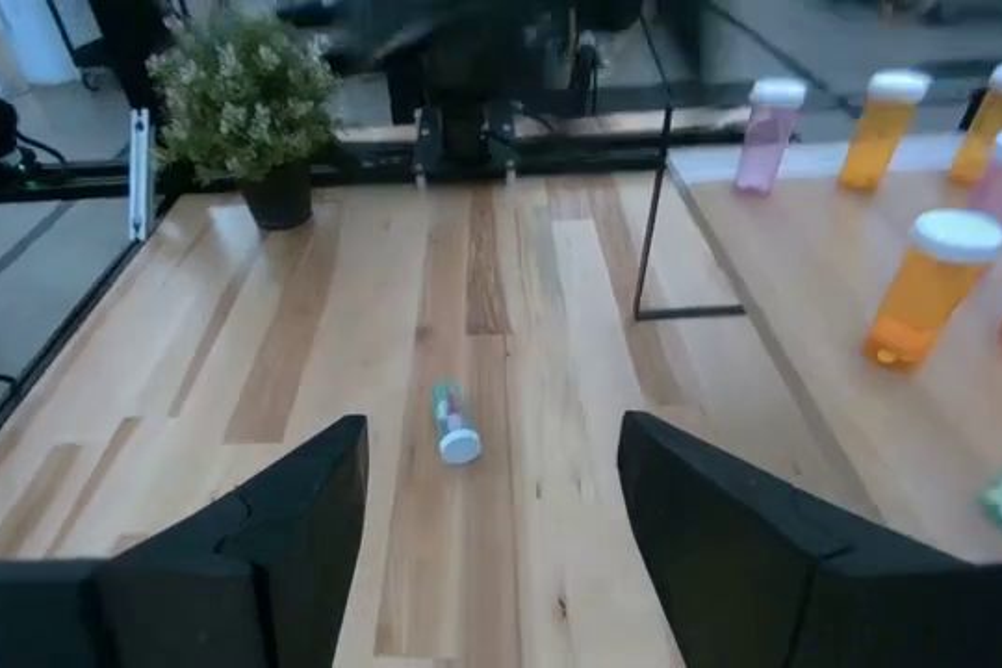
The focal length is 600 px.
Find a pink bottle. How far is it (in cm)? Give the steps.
Position in the image: (776, 95)
Edge pixels: (760, 194), (780, 79)
Size in the image = √((780 - 760)² + (194 - 79)²) = 117 px
Actual size ≈ 6.5 cm
Distance from the camera = focal length · actual size / size in the image = 600 · 6.5 / 117 = 33.3 cm
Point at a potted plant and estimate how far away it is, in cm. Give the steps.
Position in the image: (244, 80)
Edge pixels: (167, 122), (331, 122)
Size in the image = 331 - 167 = 164 px
Actual size ≈ 15.1 cm
Distance from the camera = focal length · actual size / size in the image = 600 · 15.1 / 164 = 55.2 cm
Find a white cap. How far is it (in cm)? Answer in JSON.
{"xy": [962, 238], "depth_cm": 21.4}
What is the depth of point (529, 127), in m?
0.801
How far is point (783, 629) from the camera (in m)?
0.063
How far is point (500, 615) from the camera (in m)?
0.331
